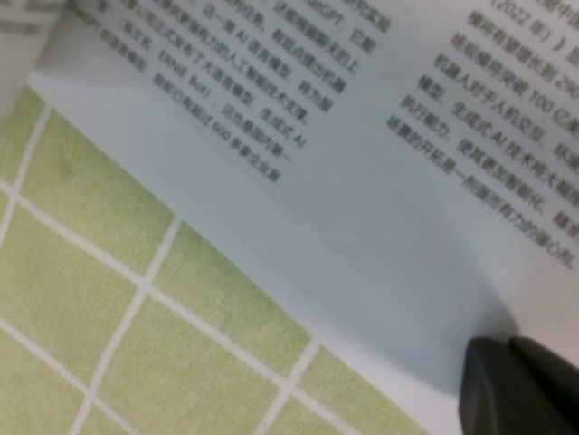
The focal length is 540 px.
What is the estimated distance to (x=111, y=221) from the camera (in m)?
0.156

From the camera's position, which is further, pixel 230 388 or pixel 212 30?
pixel 230 388

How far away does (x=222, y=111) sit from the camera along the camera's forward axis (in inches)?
5.28

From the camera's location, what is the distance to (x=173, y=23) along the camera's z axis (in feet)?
0.440

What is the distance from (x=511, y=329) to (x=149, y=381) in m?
0.100

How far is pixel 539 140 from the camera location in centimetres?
11.4

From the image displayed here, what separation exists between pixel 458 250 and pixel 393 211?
17mm

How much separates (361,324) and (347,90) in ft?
0.184

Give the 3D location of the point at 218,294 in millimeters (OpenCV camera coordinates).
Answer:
(-18, 17, 149)

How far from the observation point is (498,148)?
11.7 cm

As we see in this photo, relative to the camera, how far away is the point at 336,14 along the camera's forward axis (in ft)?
0.402

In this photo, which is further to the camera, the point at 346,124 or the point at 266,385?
the point at 266,385

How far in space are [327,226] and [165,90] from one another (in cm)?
5.4

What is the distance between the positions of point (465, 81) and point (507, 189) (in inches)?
0.98

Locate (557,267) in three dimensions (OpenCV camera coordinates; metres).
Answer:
(0.058, 0.008, 0.117)

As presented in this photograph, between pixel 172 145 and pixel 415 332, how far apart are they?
76 millimetres

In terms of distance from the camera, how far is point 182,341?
15.5 centimetres

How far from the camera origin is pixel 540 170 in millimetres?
115

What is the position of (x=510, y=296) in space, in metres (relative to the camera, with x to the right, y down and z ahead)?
(0.050, 0.014, 0.121)

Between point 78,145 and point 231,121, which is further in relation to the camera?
point 78,145

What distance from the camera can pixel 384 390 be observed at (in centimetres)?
13.6
